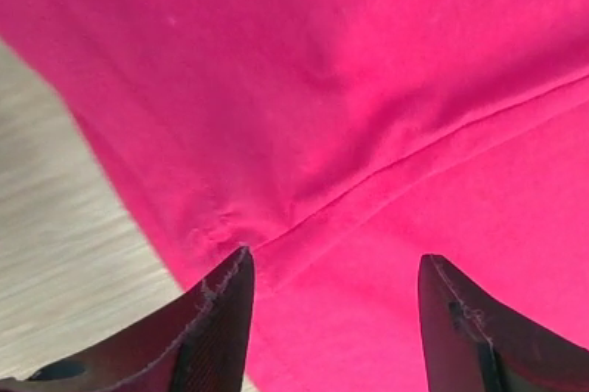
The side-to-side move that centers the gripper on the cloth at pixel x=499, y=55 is 5.2 cm right.
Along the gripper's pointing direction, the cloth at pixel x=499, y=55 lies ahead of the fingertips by 7.4 cm.
